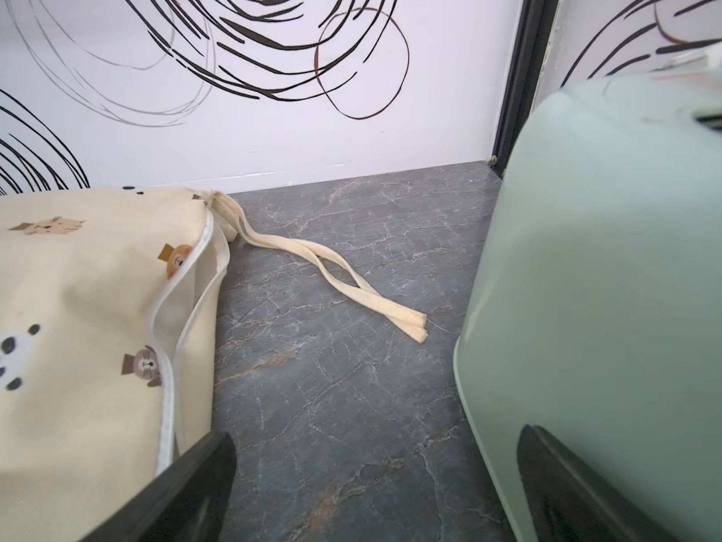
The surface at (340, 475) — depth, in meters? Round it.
Somewhere near 0.17 m.

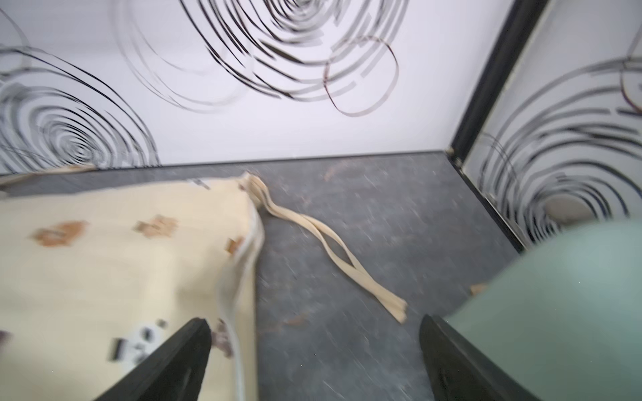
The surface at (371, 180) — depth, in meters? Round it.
Somewhere near 0.38 m.

